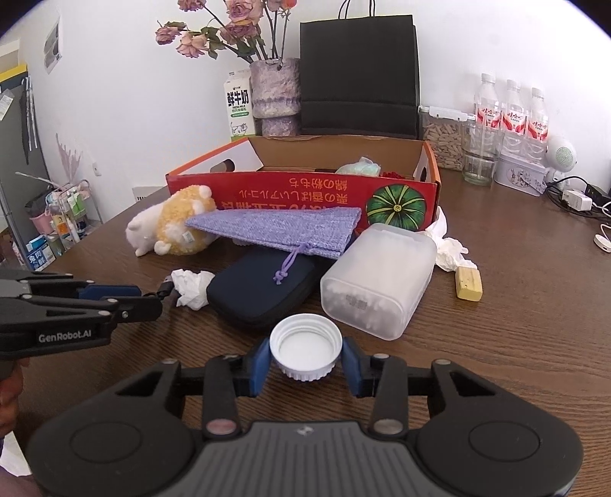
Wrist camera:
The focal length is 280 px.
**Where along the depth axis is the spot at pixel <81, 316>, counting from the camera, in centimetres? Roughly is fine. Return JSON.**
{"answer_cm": 11}

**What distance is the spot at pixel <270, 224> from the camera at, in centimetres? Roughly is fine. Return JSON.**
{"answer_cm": 23}

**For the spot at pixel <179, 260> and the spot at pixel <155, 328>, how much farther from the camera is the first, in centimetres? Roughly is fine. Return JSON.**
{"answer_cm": 8}

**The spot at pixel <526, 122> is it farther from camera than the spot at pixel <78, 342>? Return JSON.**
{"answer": true}

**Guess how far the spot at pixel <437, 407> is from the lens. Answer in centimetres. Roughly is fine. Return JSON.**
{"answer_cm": 7}

